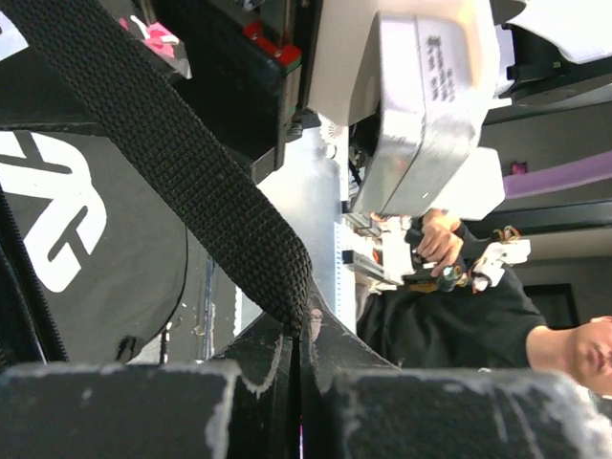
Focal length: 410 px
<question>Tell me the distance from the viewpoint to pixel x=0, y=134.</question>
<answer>25.0 cm</answer>
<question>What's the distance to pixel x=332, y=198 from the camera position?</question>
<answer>87.4 cm</answer>
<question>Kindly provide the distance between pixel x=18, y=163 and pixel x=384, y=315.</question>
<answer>100.2 cm</answer>
